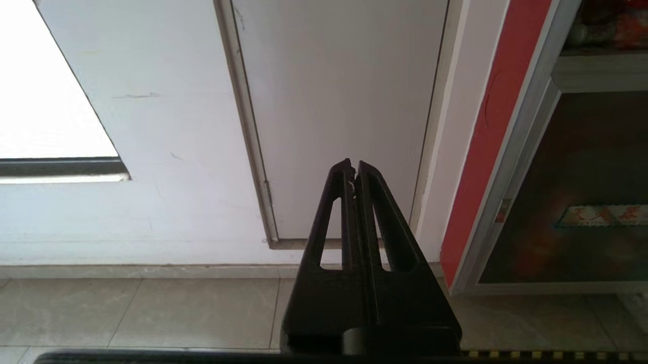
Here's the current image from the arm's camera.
Would you say the white panel door located at x=343, y=90 is behind pixel x=110, y=315, depth-wise, from the camera's view? (yes/no)
no

Looking at this photo, what's the depth of pixel x=545, y=98? No need to be exact.
27in

From this vantage point, how far off is pixel x=550, y=151? No need to be exact.
30in

Looking at this photo, is pixel x=459, y=16 or pixel x=330, y=151 farther from where the picture was taken?
pixel x=330, y=151

How far is it from pixel x=550, y=151 over to the white panel door located at x=343, y=90? No need to be exact.
21in

I need to know which of pixel x=90, y=279 and pixel x=461, y=52 is farther from the camera.
pixel x=90, y=279

Measure the straight-line distance from pixel x=330, y=151 to pixel x=461, y=52. No need to be exact.
18in

